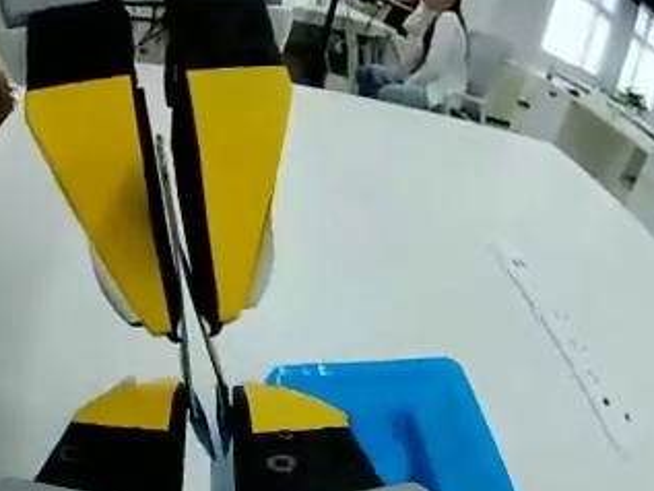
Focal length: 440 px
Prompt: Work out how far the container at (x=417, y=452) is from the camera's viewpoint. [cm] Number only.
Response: 25.2

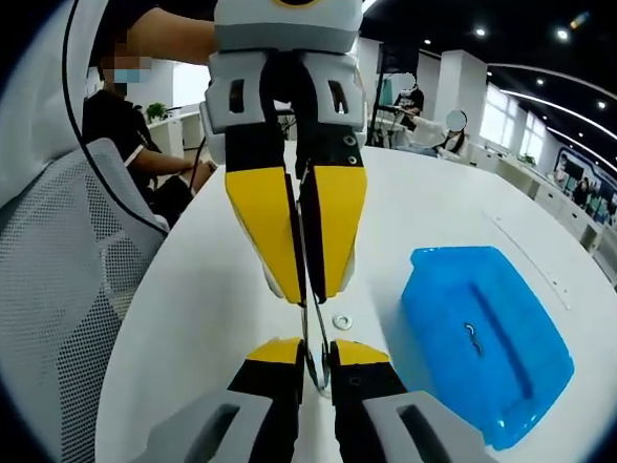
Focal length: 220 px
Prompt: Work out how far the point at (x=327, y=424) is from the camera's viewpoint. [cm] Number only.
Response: 9.7

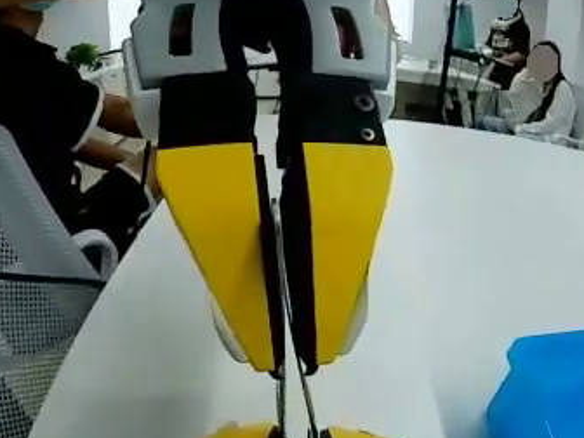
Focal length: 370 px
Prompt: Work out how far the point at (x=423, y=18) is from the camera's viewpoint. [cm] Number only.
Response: 360.5

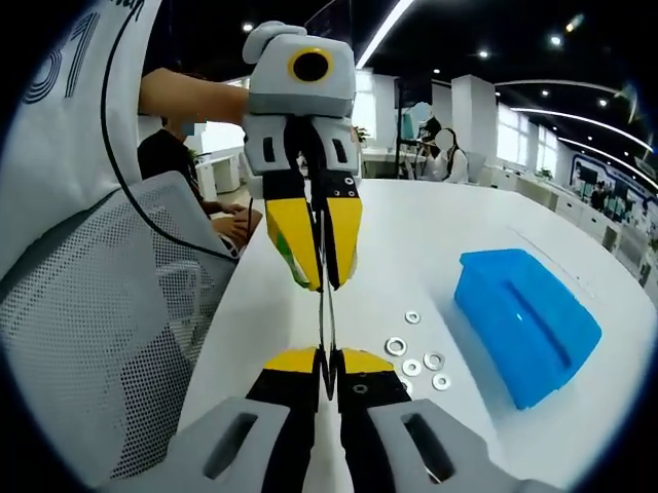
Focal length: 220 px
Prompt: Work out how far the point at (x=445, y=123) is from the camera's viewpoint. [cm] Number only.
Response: 366.0

